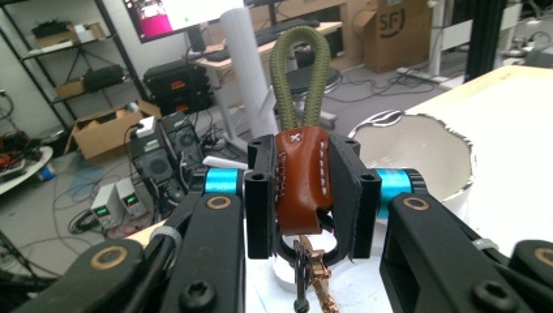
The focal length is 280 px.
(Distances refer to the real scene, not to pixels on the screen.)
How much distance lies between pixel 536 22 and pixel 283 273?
3.56 metres

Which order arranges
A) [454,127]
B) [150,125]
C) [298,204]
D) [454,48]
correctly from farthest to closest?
[454,48] > [150,125] > [454,127] > [298,204]

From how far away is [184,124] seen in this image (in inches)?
64.60

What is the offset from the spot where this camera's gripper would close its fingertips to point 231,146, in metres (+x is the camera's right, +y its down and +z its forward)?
(-0.315, -0.074, 1.800)

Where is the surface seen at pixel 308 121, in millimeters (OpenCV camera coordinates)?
(12, -13, 110)

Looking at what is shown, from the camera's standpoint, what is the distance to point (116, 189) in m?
1.61

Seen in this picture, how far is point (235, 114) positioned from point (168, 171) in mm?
1150

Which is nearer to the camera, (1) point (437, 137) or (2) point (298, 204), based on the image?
(2) point (298, 204)

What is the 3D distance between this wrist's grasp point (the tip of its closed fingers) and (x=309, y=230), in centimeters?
2.7

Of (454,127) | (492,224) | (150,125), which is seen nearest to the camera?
(492,224)

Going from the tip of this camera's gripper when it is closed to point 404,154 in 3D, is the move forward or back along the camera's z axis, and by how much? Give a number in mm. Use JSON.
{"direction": "forward", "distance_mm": 239}

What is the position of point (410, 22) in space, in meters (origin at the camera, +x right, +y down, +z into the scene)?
(1.224, -1.229, 2.580)

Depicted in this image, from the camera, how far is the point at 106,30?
8.670 ft

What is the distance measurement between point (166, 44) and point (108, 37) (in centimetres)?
51.2

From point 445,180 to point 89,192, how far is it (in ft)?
7.42

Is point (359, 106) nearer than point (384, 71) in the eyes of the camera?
Yes

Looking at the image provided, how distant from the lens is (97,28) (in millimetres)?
2580

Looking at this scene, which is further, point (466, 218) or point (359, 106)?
point (359, 106)

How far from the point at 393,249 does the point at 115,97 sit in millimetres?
3310

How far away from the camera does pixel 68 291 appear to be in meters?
0.05

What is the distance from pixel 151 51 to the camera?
286.9 cm

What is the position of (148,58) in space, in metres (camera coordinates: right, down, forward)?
(-1.317, -1.008, 2.880)

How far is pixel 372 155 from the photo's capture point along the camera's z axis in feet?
1.16

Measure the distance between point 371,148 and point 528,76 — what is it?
514mm

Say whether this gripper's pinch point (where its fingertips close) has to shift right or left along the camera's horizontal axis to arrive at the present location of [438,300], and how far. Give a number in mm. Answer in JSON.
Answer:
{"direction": "right", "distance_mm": 19}

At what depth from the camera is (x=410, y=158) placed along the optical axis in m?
0.35

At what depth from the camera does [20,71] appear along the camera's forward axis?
254.7cm
